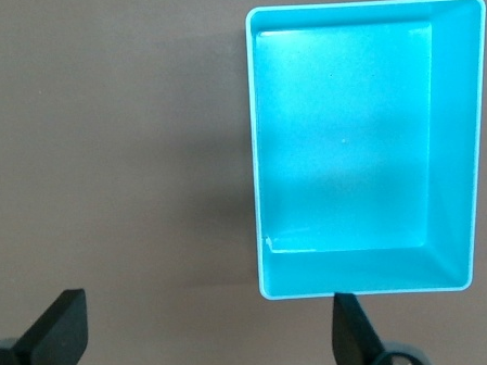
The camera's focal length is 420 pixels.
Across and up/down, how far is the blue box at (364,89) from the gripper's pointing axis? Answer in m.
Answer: right by 0.172m; up by 0.094m
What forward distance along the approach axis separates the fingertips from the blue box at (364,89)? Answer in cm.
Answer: roughly 38.1cm
